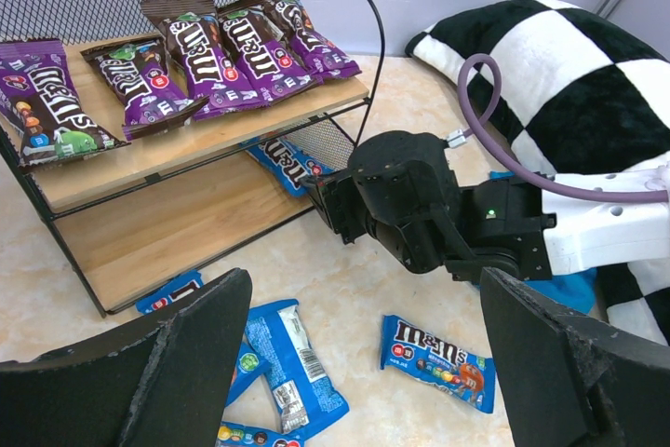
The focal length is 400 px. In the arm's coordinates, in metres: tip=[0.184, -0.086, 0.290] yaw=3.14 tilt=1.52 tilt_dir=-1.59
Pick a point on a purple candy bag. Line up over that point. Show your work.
Purple candy bag: at (184, 19)
Where the gripper would land: (286, 420)
Gap right in the picture ≈ -0.138 m
Gap up in the picture ≈ 0.270 m
Picture right, in the arm's axes = (cos(yaw), sin(yaw)) = (cos(3.14), sin(3.14)) = (-1.000, 0.002)
Picture up, in the arm's axes = (-sin(yaw), cos(yaw)) = (-0.002, -1.000)
Move = gap right × picture right + gap up × picture up = -0.138 × (-1.000, 0.002) + 0.270 × (-0.002, -1.000) = (0.137, -0.270) m
New position = tip + move = (0.184, -0.086) + (0.137, -0.270) = (0.321, -0.356) m
Length of the move = √(0.137² + (-0.270)²) = 0.303 m
Lined up before the move (within 0.02 m)? 0.303 ≥ 0.02, so no
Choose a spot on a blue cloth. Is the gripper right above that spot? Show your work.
Blue cloth: at (568, 289)
Where the gripper would land: (286, 420)
Gap right in the picture ≈ 0.320 m
Gap up in the picture ≈ 0.156 m
Picture right, in the arm's axes = (cos(yaw), sin(yaw)) = (cos(3.14), sin(3.14)) = (-1.000, 0.002)
Picture up, in the arm's axes = (-sin(yaw), cos(yaw)) = (-0.002, -1.000)
Move = gap right × picture right + gap up × picture up = 0.320 × (-1.000, 0.002) + 0.156 × (-0.002, -1.000) = (-0.320, -0.155) m
New position = tip + move = (0.184, -0.086) + (-0.320, -0.155) = (-0.136, -0.241) m
Length of the move = √((-0.320)² + (-0.155)²) = 0.356 m
Lined up (within 0.02 m)? 0.356 ≥ 0.02, so no
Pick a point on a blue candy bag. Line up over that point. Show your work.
Blue candy bag: at (441, 365)
Where the gripper would land: (286, 420)
Gap right in the picture ≈ 0.152 m
Gap up in the picture ≈ 0.058 m
Picture right, in the arm's axes = (cos(yaw), sin(yaw)) = (cos(3.14), sin(3.14)) = (-1.000, 0.002)
Picture up, in the arm's axes = (-sin(yaw), cos(yaw)) = (-0.002, -1.000)
Move = gap right × picture right + gap up × picture up = 0.152 × (-1.000, 0.002) + 0.058 × (-0.002, -1.000) = (-0.152, -0.058) m
New position = tip + move = (0.184, -0.086) + (-0.152, -0.058) = (0.032, -0.144) m
Length of the move = √((-0.152)² + (-0.058)²) = 0.163 m
Lined up before the move (within 0.02 m)? 0.163 ≥ 0.02, so no
